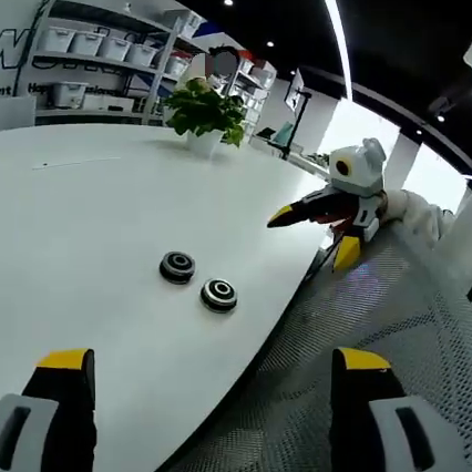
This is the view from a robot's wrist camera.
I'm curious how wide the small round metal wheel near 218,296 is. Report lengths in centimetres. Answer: Close to 4.2 cm.
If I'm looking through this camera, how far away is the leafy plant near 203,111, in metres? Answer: About 0.812 m from the camera.
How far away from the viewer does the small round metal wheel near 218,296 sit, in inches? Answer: I'd estimate 10.5 in.
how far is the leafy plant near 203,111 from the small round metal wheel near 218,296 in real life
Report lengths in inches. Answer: Approximately 31.6 in.
